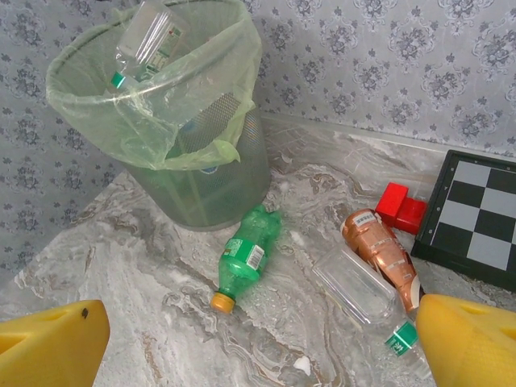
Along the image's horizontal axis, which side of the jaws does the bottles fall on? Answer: left
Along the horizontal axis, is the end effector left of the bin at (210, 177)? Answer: Nope.
